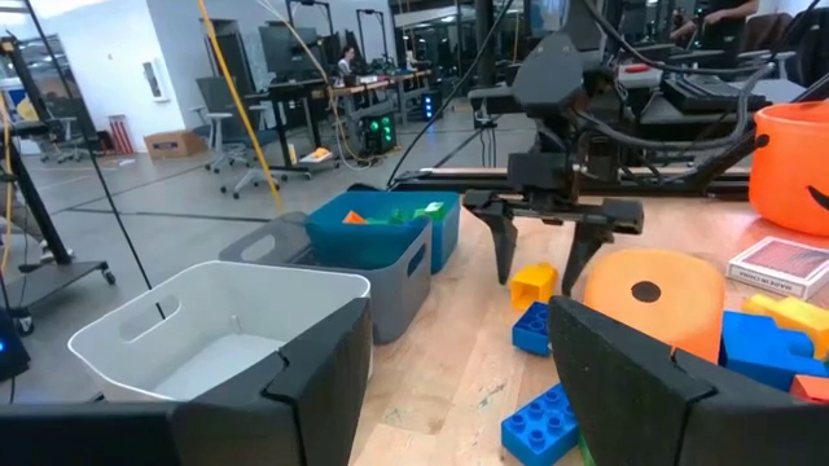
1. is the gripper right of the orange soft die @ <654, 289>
No
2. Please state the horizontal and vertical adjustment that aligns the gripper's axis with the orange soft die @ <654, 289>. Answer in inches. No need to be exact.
Right 6 in, down 3 in
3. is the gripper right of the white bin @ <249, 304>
Yes
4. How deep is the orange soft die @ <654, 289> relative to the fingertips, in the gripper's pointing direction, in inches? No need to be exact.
6 in
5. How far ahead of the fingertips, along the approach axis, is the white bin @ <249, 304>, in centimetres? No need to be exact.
26 cm
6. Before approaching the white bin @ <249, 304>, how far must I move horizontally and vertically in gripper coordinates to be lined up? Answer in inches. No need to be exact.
Left 7 in, down 6 in
